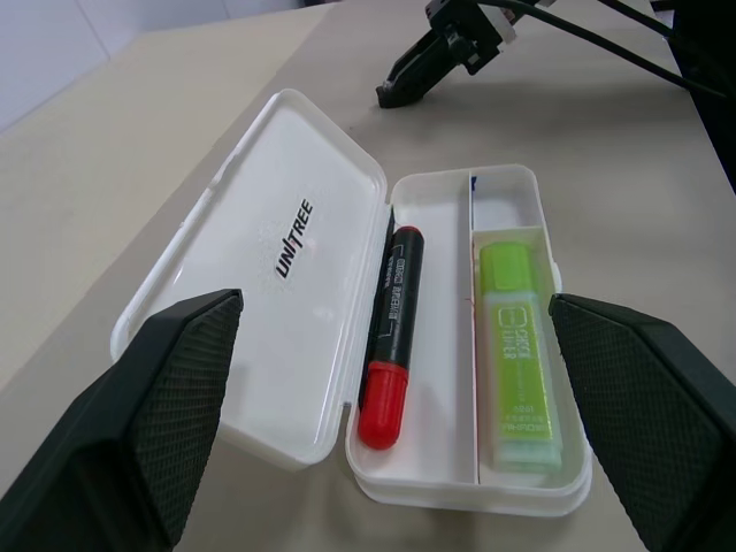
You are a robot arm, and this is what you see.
The distance between the lens and the light-green highlighter at <515, 357> is 198 mm.
In this image, the depth of the red marker at <391, 345> is roughly 205 mm.
A string stretched from the light-green highlighter at <515, 357> to the surface at <380, 392> would measure 61 mm.
The distance between the lens and the surface at <380, 392> is 190 mm.
From the lens, the surface at <366, 248> is about 250 mm away.
